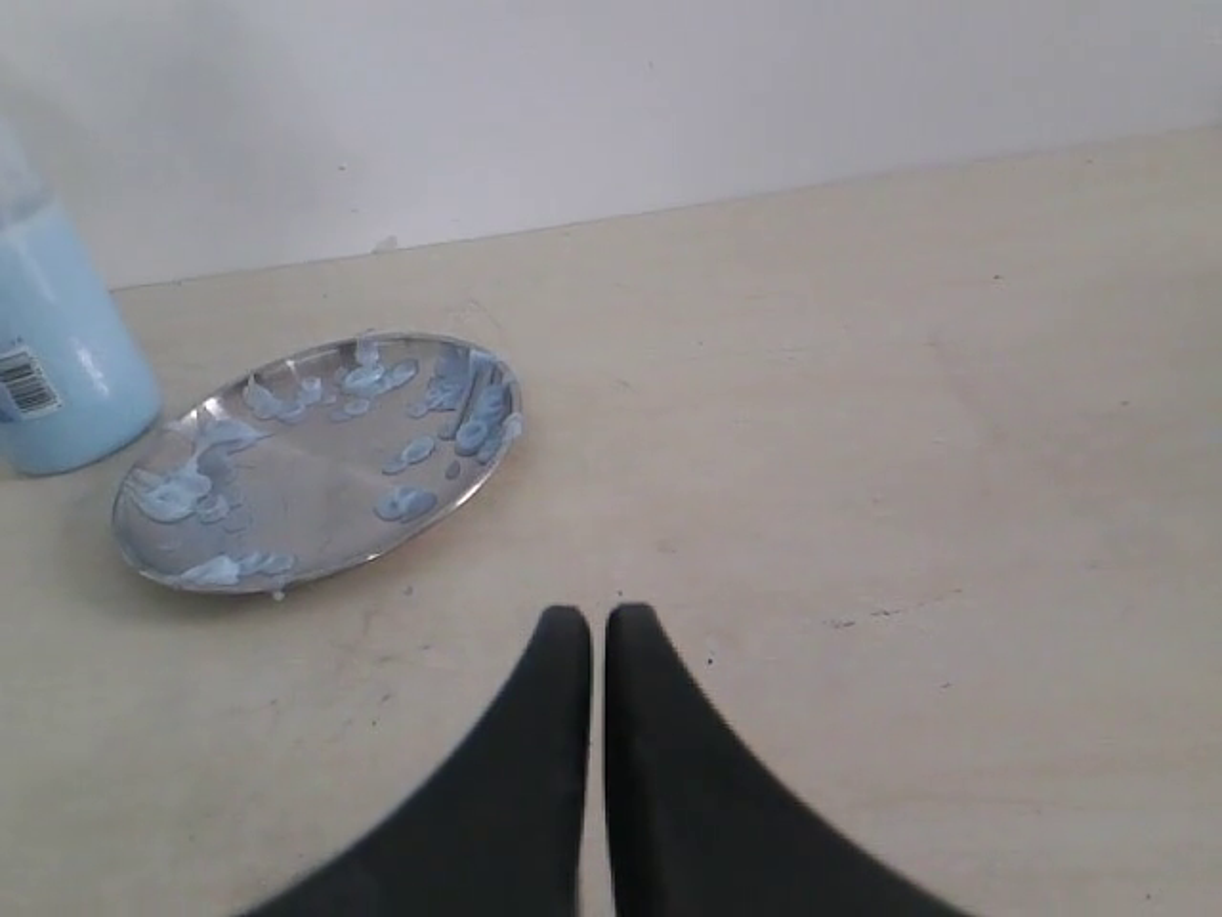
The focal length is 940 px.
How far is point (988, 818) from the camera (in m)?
0.28
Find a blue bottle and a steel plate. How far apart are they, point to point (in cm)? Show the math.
Blue bottle: pixel (58, 344), depth ≈ 50.7 cm
Steel plate: pixel (316, 465), depth ≈ 49.9 cm
Difference across the image ≈ 15.3 cm
Depth difference = 50.7 - 49.9 = 0.8 cm
Distance = √(difference across the image² + depth difference²) = √(15.3² + 0.8²) = 15.3 cm
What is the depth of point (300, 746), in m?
0.34
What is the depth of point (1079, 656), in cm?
31.7
